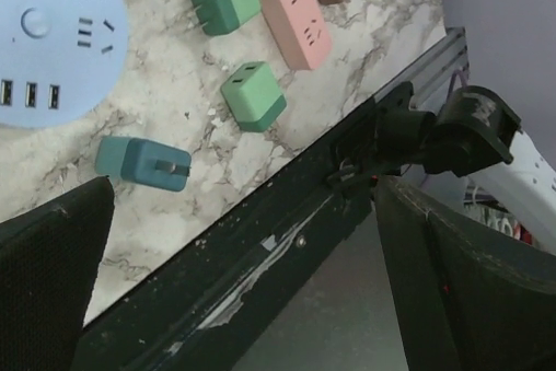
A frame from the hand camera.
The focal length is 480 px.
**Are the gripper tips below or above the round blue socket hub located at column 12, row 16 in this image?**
Below.

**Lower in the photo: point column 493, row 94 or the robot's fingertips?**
The robot's fingertips.

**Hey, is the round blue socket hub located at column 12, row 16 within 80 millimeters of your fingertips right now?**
No.

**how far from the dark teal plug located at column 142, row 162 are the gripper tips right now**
140 millimeters.

